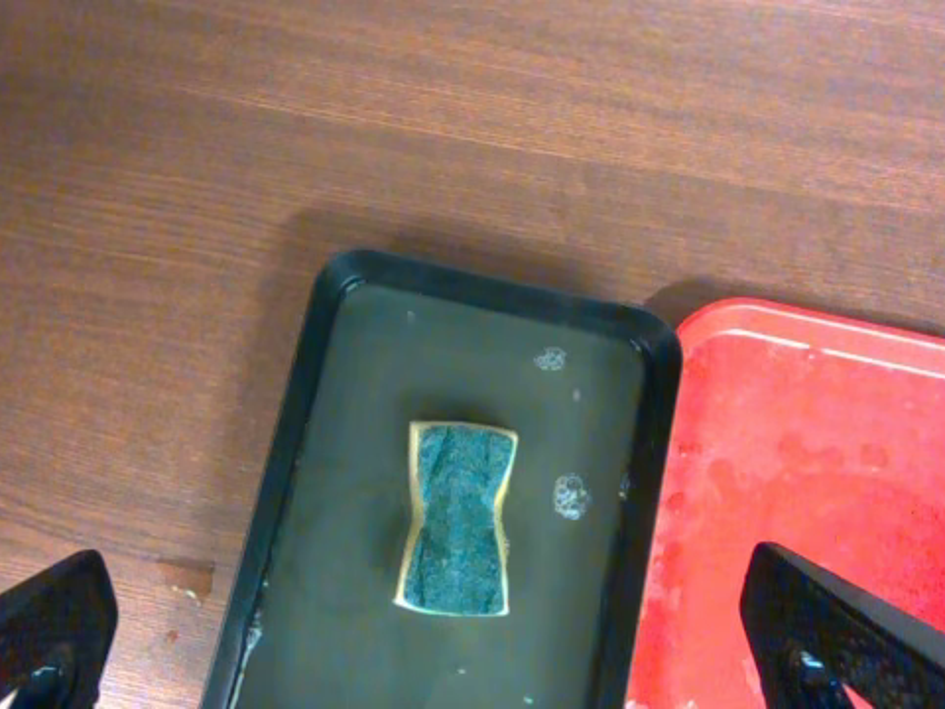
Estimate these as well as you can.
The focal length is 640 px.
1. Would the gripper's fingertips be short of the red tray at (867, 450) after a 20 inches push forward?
nope
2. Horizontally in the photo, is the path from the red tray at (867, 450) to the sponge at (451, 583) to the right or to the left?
left
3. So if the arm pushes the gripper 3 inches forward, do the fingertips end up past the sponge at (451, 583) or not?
nope
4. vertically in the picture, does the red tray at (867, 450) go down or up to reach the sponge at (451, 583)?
down
